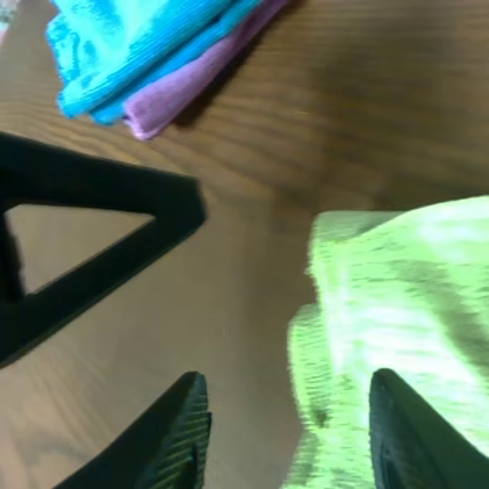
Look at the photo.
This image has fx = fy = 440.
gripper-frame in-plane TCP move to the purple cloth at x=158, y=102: left 8.0 centimetres, then up 3.7 centimetres
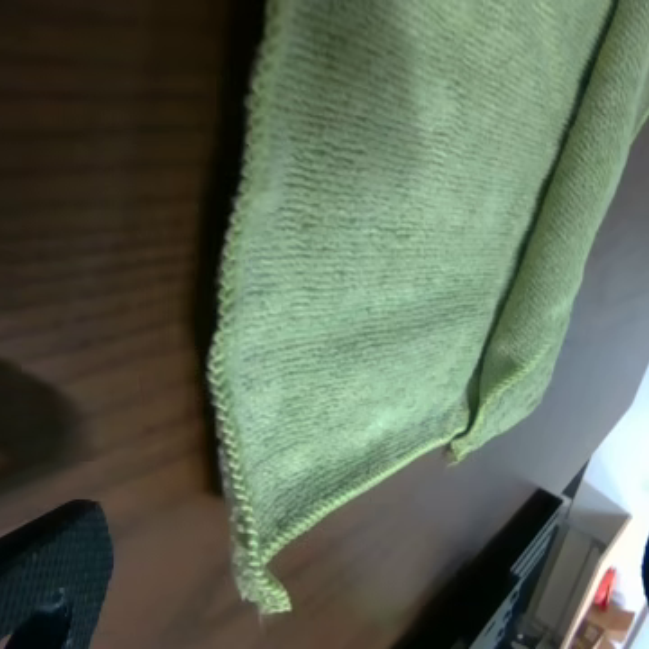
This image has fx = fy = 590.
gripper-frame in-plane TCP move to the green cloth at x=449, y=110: right 2.1 centimetres, then up 5.5 centimetres
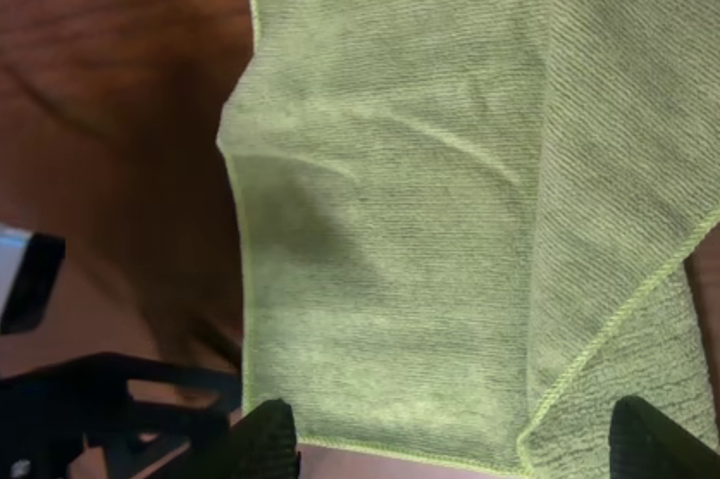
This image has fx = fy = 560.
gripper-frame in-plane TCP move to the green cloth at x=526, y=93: right 3.0 centimetres, then up 3.1 centimetres
